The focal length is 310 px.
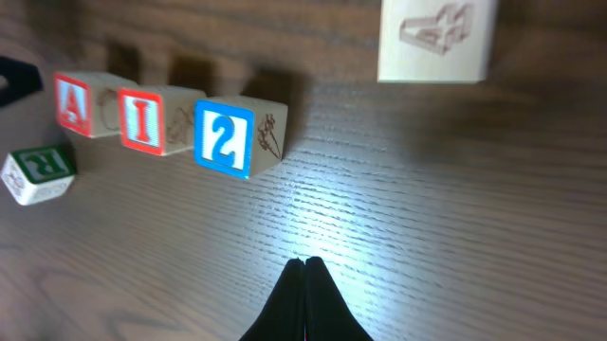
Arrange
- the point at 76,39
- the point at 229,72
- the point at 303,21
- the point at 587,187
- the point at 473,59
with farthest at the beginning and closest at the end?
the point at 76,39 > the point at 229,72 > the point at 303,21 > the point at 587,187 > the point at 473,59

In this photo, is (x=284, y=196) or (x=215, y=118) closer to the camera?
(x=215, y=118)

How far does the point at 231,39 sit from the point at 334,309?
0.427 feet

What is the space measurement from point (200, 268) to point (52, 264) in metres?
0.191

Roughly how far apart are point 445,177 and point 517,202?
2.7 cm

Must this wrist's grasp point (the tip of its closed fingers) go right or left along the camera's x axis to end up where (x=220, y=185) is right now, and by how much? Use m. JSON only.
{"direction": "left", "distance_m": 0.045}

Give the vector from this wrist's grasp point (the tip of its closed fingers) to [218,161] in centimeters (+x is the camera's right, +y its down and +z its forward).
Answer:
(-3.5, -3.8, 3.7)

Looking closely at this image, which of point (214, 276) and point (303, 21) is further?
point (214, 276)

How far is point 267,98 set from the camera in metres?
0.148

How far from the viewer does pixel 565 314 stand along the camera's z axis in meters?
0.118

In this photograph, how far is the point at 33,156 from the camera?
0.711ft

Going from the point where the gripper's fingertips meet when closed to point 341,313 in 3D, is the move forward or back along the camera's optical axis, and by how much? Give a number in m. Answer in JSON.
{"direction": "back", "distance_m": 0.030}

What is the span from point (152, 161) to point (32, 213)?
17.8cm

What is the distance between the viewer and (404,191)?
0.433 feet

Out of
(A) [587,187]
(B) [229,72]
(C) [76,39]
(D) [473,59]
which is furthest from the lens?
(C) [76,39]

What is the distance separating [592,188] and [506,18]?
6.5 cm

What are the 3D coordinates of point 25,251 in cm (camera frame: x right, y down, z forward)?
(-27.4, 8.2, 30.4)

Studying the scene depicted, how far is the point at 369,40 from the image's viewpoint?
0.123m

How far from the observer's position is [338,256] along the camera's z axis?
0.505 feet

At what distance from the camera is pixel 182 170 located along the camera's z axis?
0.602 ft

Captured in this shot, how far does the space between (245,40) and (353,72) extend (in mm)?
55

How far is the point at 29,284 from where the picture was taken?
320 mm

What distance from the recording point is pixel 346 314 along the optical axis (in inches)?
2.53

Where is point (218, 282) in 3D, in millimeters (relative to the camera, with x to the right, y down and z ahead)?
(-52, 73, 196)

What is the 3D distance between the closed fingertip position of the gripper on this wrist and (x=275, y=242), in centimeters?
7.5

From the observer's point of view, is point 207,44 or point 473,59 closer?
point 473,59

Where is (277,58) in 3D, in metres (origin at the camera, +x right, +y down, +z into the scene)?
(-0.011, -0.051, 0.141)
